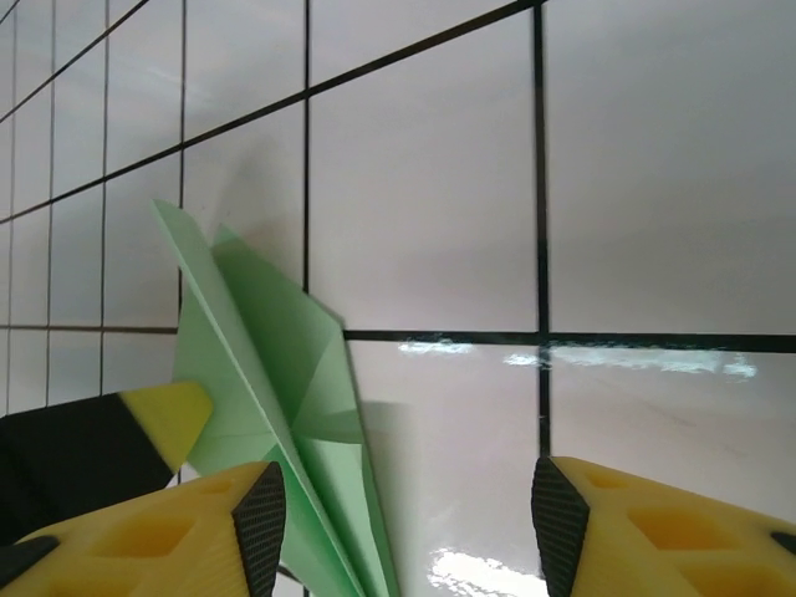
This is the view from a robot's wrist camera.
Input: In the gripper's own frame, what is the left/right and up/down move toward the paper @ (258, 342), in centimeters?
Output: left by 6.4 cm, down by 4.0 cm
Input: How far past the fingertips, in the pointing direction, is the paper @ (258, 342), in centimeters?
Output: 11.8 cm
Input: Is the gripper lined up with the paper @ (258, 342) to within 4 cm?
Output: no
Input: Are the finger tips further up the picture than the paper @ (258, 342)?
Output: no
